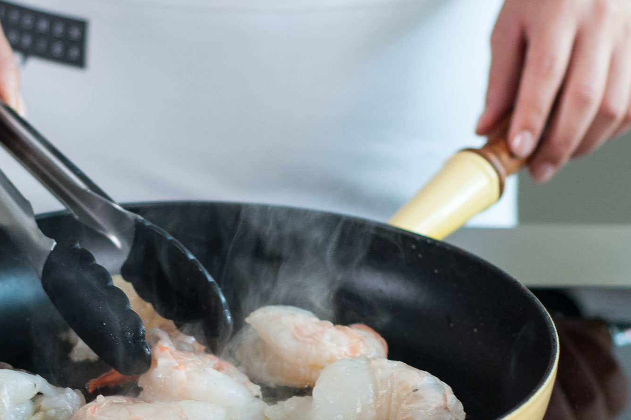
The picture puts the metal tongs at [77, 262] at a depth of 20 inches.
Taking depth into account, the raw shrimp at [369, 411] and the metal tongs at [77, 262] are 5 inches apart.
